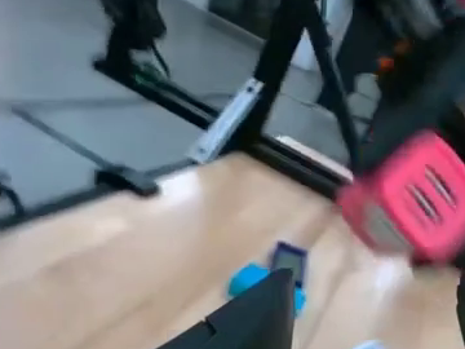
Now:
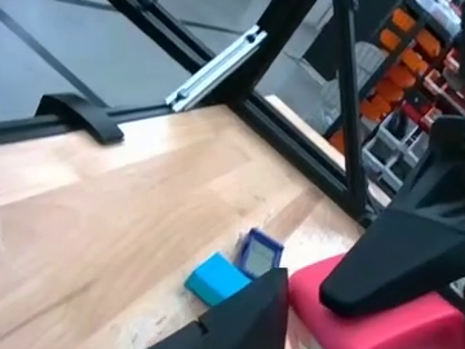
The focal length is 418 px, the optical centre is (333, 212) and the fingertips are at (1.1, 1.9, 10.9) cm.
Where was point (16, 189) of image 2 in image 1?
[84, 240]
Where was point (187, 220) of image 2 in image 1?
[225, 243]
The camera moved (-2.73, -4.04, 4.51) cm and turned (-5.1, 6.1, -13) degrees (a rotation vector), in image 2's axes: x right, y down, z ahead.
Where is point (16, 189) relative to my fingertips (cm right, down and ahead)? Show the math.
Same point in image 1: (84, 240)
Lens distortion: small
Without the rotation = (84, 240) rotated by (5.1, -6.1, 13) degrees = (23, 137)
Shift in y = 137 − 189 = -52 px
Pixels from centre = 137 − 212 = -75 px
Depth = (focal length × move down − pixels from centre × move ahead) / shift = (418 × (-4.04) − (-75) × 4.51) / (-52) = (-1688.72 − (-338.25)) / (-52) = -1350.47 / (-52) = 26.0 cm
Right of the camera ≈ -20.0 cm
Down from the camera ≈ -1.4 cm
From the fingertips = (right, down, depth) − fingertips = (-20.0, -1.4, 26.0) − (1.1, 1.9, 10.9) = (-21.1, -3.3, 15.1) cm
Between the fingers? no
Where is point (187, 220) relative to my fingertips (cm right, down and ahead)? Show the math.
Same point in image 1: (225, 243)
Lens distortion: small
Without the rotation = (225, 243) rotated by (5.1, -6.1, 13) degrees = (176, 175)
Shift in y = 175 − 220 = -45 px
Pixels from centre = 175 − 212 = -37 px
Depth = (focal length × move down − pixels from centre × move ahead) / shift = (418 × (-4.04) − (-37) × 4.51) / (-45) = (-1688.72 − (-166.87)) / (-45) = -1521.85 / (-45) = 33.8 cm
Right of the camera = (x − centre x) × depth / focal length = (187 − 333) × 33.8 / 418 = -11.8 cm
Down from the camera = (y − centre y) × depth / focal length = (220 − 212) × 33.8 / 418 = 0.6 cm
From the fingertips = (right, down, depth) − fingertips = (-11.8, 0.6, 33.8) − (1.1, 1.9, 10.9) = (-12.9, -1.3, 22.9) cm
Between the fingers? no
